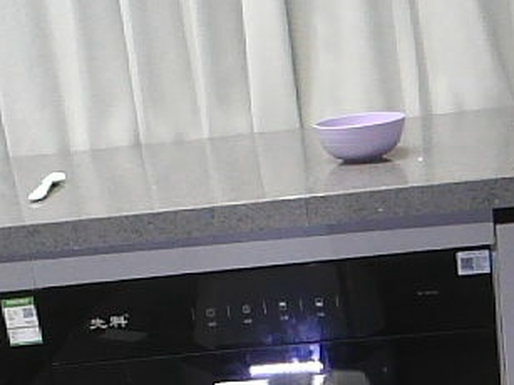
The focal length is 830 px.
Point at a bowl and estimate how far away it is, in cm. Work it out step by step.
Pixel: (359, 136)
Edge pixels: (318, 137), (399, 137)
Size in the image = 399 - 318 = 81 px
True size ≈ 11.2 cm
Distance = focal length × true size / size in the image = 830 × 11.2 / 81 = 114.8 cm
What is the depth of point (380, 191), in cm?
96.2
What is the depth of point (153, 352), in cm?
109.7
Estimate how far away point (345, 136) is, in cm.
113.2
